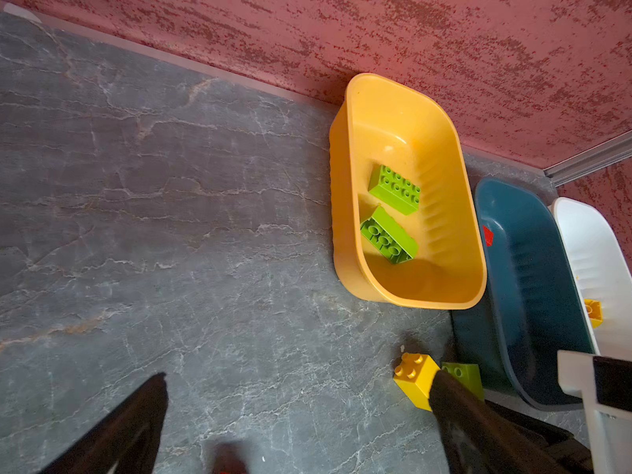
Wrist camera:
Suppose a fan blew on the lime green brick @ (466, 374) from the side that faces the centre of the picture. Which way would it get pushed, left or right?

Right

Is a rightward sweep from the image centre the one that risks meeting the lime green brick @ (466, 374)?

Yes

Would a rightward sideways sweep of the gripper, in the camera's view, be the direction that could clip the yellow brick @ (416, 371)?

Yes

